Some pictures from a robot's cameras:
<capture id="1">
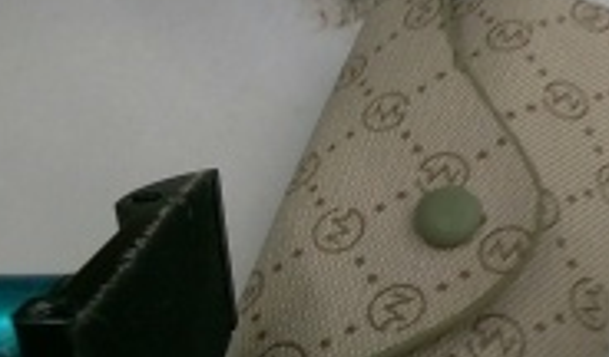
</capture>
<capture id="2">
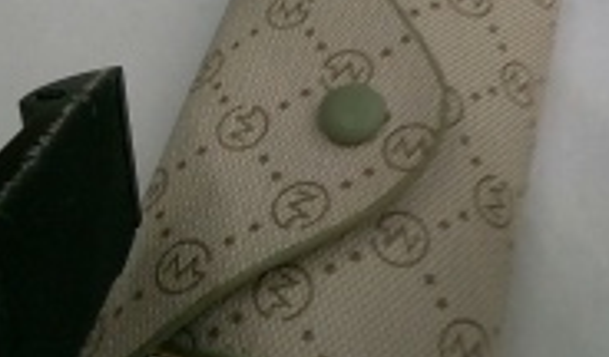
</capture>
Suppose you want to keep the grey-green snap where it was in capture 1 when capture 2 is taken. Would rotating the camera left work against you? no
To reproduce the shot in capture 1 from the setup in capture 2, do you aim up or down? up
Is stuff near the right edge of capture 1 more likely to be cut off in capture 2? no
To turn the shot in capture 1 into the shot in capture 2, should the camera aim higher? no
